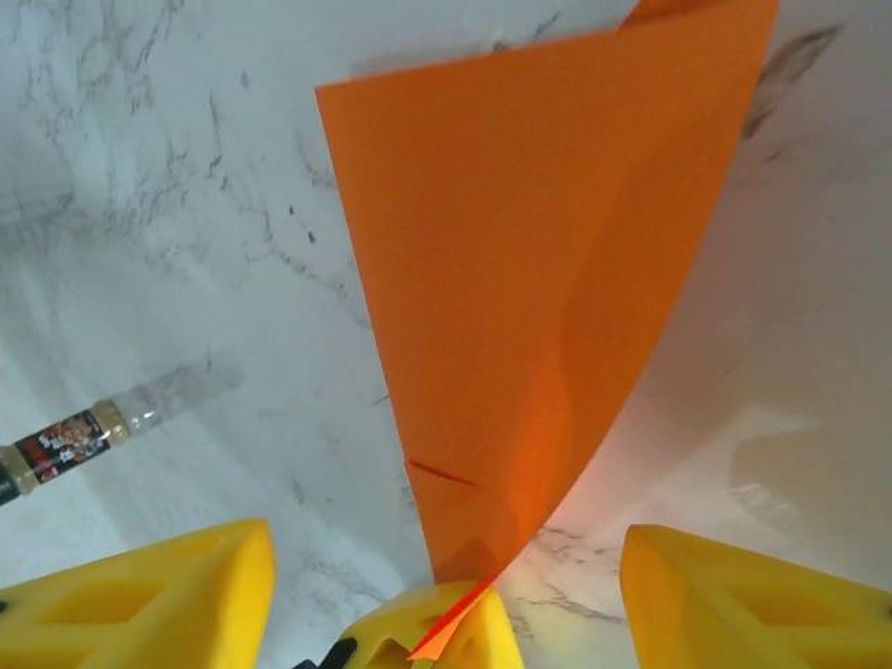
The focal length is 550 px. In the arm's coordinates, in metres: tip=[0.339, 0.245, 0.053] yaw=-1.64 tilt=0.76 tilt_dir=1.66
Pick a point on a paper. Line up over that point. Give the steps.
Paper: pixel (544, 265)
Going straight down, the gripper lands at: (568, 444)
Error right in the picture ≈ -0.009 m
Error up in the picture ≈ 0.038 m
Picture right, in the arm's axes = (cos(yaw), sin(yaw)) = (cos(-1.64), sin(-1.64)) = (-0.069, -0.998)
Picture up, in the arm's axes = (-sin(yaw), cos(yaw)) = (0.998, -0.069)
Move = error right · picture right + error up · picture up = -0.009 · (-0.069, -0.998) + 0.038 · (0.998, -0.069) = (0.039, 0.006) m
New position = tip + move = (0.339, 0.245) + (0.039, 0.006) = (0.378, 0.251) m
Length of the move = √(0.039² + 0.006²) = 0.039 m
Lined up before moving (within 0.02 m)? 0.039 ≥ 0.02, so no
